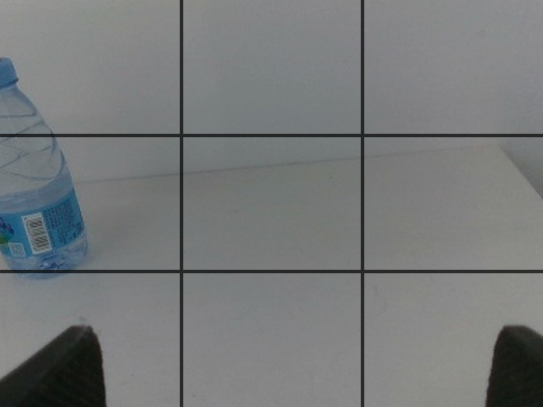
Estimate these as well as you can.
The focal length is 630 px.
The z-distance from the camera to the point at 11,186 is 459 millimeters.
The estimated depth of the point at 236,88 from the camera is 620 millimeters.
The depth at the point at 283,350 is 398 millimeters.
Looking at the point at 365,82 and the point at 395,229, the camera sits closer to the point at 395,229.
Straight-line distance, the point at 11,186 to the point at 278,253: 205 millimeters.
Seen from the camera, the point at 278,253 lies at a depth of 503 millimeters.
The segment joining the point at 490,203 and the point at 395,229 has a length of 92 millimeters.
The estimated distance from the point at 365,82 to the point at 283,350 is 315 millimeters.
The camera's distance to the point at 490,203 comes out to 548 millimeters.
